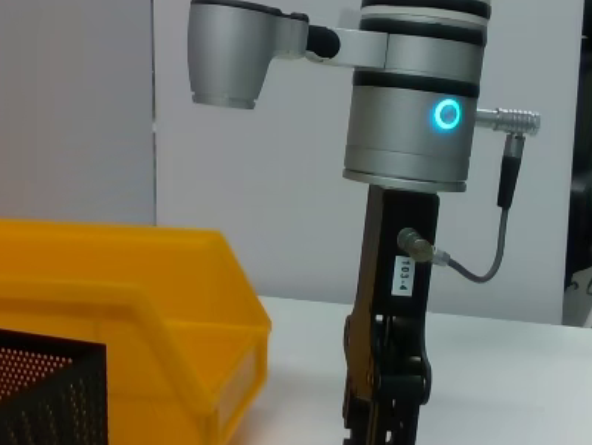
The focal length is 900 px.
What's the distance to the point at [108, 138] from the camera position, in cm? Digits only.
80.6
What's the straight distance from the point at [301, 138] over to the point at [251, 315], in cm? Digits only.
32.0
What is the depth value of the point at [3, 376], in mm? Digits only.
413
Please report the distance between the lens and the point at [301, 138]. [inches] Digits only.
33.9
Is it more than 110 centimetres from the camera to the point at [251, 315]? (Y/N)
N.
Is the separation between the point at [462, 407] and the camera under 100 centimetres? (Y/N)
Y.
